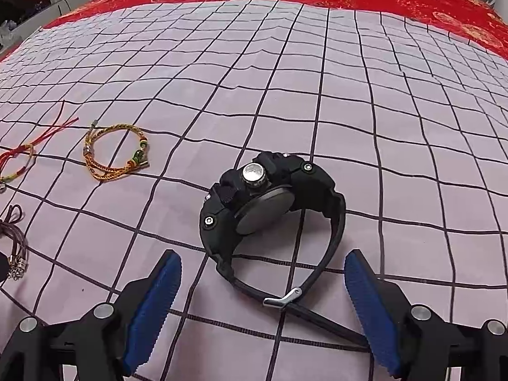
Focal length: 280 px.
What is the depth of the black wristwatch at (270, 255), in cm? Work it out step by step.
Actual span ~ 5.4 cm
Opposite edges: (216, 264), (338, 245)
Apparent span = sqrt((338 - 216)**2 + (264 - 245)**2) = 123 px
Distance = focal length * actual span / apparent span = 280 * 5.4 / 123 = 12.3 cm
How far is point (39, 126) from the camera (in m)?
0.218
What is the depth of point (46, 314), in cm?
11.4
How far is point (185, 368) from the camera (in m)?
0.106
